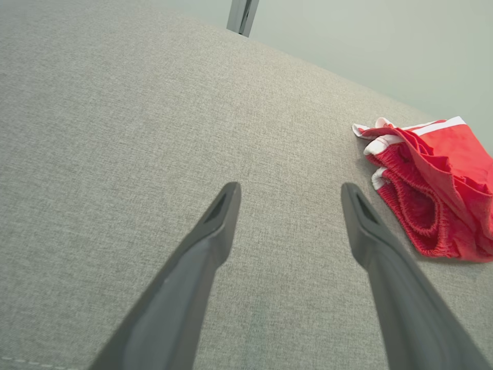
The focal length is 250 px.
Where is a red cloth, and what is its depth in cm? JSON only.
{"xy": [438, 180], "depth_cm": 19.6}
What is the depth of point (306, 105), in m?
0.289
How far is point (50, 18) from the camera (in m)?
0.245
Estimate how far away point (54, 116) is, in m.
0.171
